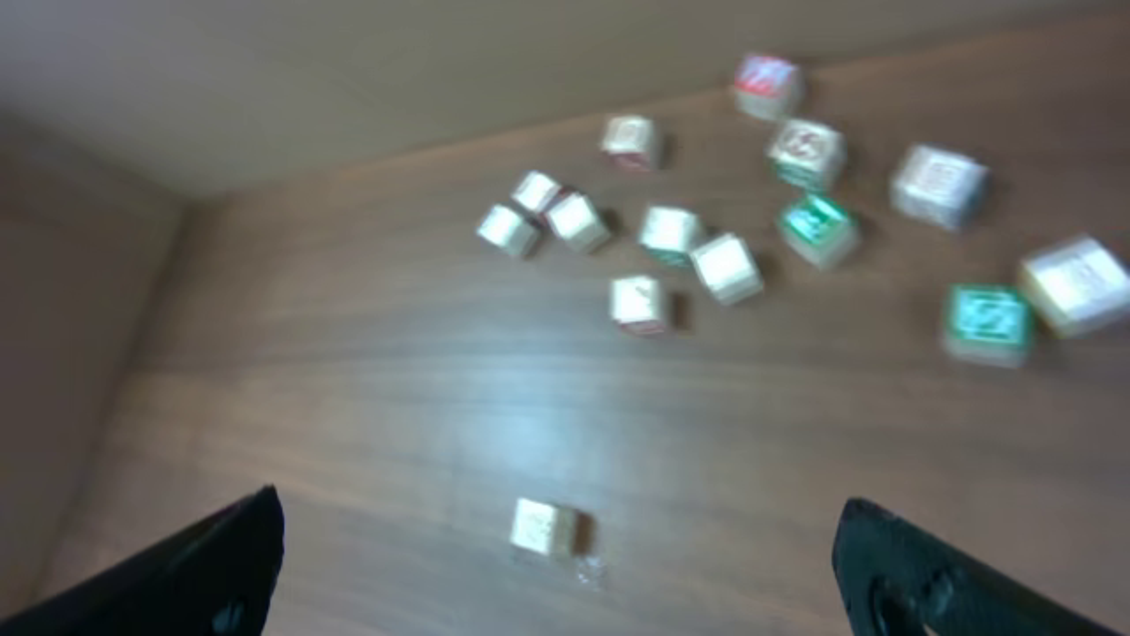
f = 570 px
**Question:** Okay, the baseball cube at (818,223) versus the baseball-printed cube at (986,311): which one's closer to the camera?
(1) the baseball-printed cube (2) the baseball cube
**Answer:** (1)

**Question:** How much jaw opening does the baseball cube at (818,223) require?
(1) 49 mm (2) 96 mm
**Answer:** (1)

